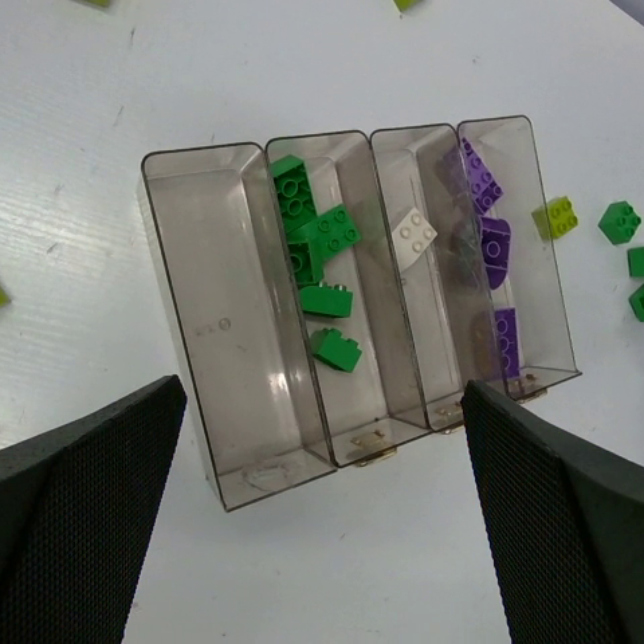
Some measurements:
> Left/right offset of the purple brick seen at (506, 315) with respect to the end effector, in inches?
6.0 inches to the right, approximately.
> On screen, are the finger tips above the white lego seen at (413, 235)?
No.
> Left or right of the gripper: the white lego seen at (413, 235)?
Right!
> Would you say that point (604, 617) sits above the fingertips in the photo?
No.
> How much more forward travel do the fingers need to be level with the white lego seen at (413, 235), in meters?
0.253 meters forward.
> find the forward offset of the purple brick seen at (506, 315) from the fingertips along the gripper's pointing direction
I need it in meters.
Something like 0.232 meters.
